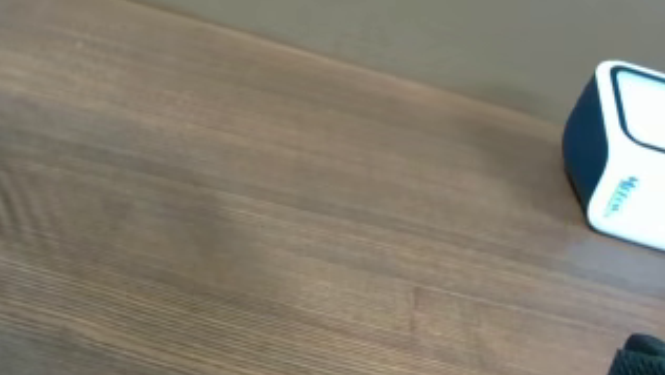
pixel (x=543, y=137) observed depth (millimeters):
609
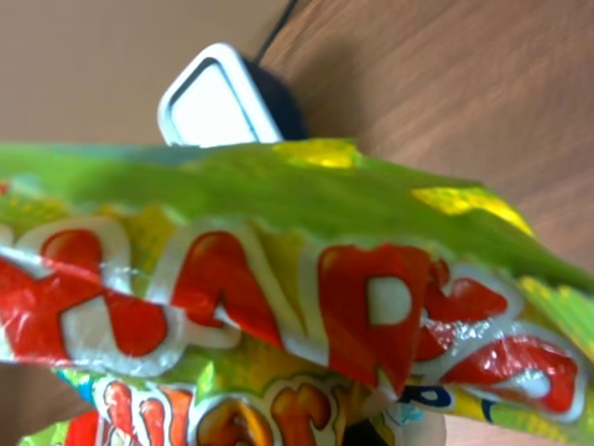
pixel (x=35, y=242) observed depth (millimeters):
52
